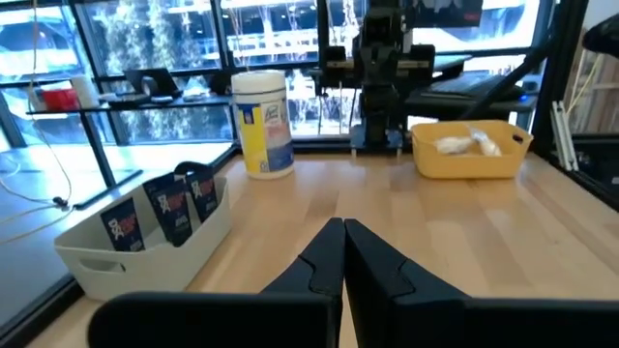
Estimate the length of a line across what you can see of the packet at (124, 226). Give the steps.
Real span ≈ 3.6 cm
Edges: (107, 231), (138, 223)
Span in pixels = √((138 - 107)² + (231 - 223)²) = 32 px
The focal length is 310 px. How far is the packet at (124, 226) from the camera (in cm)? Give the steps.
Depth = focal length · real span / span in pixels = 310 · 3.6 / 32 = 34.9 cm
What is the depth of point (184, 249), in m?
0.364
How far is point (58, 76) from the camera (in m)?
3.680
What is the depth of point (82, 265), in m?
0.339
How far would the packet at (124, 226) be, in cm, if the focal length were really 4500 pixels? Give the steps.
Depth = focal length · real span / span in pixels = 4500 · 3.6 / 32 = 506.2 cm
